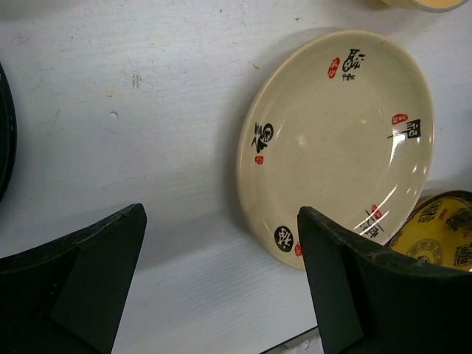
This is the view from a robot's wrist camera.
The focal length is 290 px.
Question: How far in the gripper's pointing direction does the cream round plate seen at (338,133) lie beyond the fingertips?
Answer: 64 mm

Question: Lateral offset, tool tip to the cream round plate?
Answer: 76 mm to the right

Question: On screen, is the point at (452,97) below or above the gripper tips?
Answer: above

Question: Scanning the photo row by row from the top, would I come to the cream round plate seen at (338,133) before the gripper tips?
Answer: yes

